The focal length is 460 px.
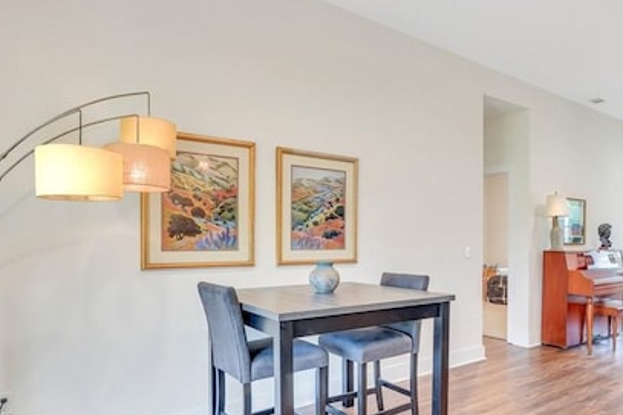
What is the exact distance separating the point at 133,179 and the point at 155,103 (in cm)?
83

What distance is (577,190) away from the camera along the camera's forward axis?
18.0ft

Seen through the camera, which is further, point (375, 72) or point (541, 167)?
point (541, 167)

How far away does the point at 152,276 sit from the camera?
9.55ft

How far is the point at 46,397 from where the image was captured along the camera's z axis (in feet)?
8.55

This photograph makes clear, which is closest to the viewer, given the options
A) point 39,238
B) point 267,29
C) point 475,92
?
point 39,238

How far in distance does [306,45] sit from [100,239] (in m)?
1.95

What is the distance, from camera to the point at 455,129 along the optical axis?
4.38 metres

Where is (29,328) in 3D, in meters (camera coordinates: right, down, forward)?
(-1.43, 0.64, 2.60)

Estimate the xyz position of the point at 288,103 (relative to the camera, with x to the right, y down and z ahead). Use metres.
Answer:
(-0.14, -0.74, 3.43)

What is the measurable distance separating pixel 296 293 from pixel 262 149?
42.6 inches

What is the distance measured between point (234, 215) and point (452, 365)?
2515mm

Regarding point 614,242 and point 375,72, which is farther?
point 614,242

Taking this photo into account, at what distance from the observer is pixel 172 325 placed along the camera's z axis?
2.95 m

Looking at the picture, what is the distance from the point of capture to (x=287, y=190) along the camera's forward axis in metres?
3.37

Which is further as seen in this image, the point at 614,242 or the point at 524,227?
the point at 614,242

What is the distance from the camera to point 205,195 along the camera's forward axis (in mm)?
3065

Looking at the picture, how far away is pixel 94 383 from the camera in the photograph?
272 centimetres

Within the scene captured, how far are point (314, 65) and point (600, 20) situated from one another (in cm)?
234

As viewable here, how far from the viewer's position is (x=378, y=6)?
12.0ft

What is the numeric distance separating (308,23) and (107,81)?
58.2 inches

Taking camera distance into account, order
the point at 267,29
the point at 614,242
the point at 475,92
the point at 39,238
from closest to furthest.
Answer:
the point at 39,238 < the point at 267,29 < the point at 475,92 < the point at 614,242

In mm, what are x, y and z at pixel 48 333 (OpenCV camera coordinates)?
(-1367, 672, 2635)
